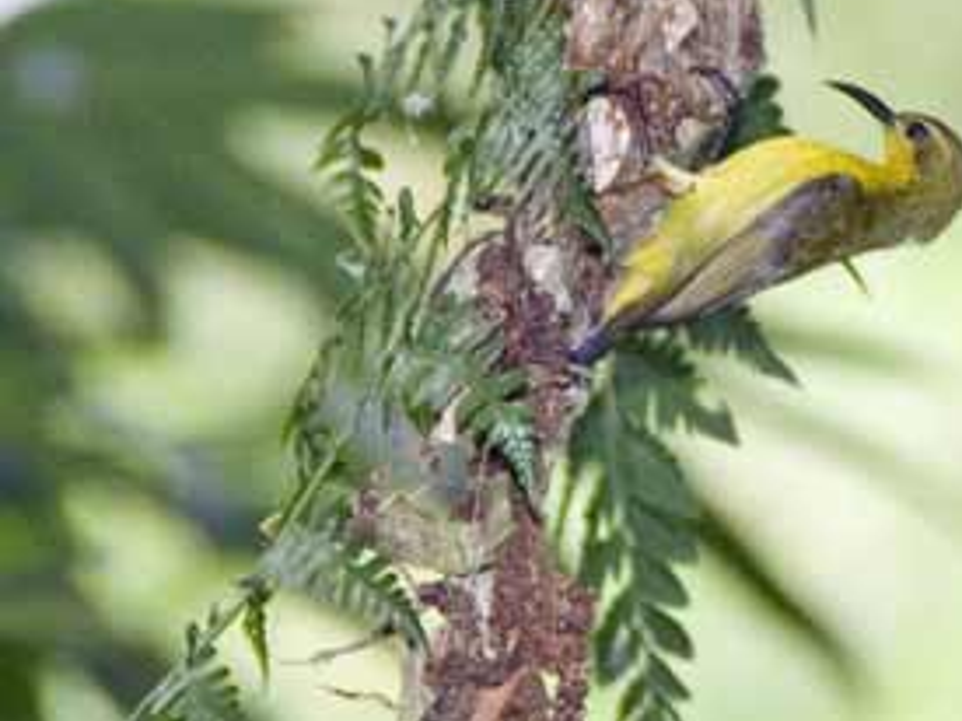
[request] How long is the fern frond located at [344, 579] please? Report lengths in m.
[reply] 0.03 metres.
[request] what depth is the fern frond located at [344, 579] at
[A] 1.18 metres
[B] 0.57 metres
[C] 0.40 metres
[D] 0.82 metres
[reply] [A] 1.18 metres
